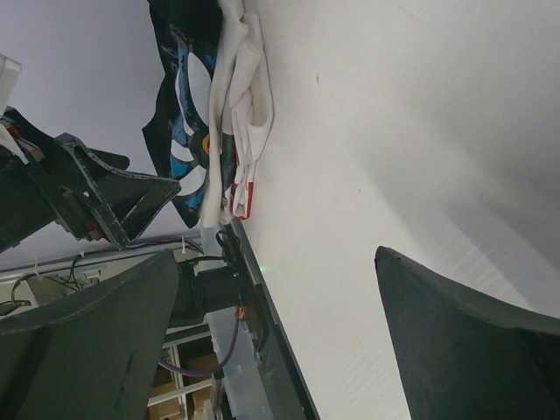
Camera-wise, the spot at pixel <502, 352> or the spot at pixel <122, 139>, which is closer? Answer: the spot at pixel <502, 352>
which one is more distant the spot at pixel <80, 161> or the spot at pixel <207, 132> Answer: the spot at pixel <207, 132>
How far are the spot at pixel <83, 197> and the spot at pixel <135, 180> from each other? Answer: 45 mm
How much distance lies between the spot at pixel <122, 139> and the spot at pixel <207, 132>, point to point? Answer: 332 mm
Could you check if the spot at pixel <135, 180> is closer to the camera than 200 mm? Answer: no
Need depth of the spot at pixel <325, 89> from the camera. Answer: 243 mm
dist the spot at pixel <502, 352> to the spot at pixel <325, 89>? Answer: 212 mm
